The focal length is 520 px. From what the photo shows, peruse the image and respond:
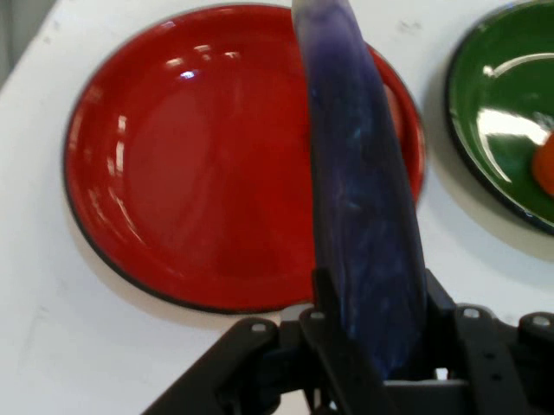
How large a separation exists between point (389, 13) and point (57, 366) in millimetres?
368

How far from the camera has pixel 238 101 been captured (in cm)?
40.0

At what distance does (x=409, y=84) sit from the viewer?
0.417 metres

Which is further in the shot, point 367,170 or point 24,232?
point 24,232

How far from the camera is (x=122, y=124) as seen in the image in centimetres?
38.0

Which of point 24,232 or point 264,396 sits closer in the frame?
point 264,396

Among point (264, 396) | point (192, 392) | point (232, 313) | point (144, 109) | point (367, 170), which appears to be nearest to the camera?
point (192, 392)

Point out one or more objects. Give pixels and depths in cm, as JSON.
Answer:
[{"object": "red plate", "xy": [200, 173], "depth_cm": 37.6}, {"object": "eggplant", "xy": [363, 208], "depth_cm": 15.5}]

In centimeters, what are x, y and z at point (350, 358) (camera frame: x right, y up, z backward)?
(1.5, -3.2, -11.1)

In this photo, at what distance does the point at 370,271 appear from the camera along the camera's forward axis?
14.9 cm

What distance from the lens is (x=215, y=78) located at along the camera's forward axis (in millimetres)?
404

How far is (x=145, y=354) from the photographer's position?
0.328 metres

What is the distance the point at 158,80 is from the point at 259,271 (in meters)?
0.165

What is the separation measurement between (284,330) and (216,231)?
0.226m

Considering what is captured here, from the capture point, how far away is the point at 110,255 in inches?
12.96

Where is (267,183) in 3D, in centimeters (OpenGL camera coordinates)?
(-0.8, 1.7, -37.5)

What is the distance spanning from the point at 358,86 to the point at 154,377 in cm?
23.3

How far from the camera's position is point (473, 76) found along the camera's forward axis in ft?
1.319
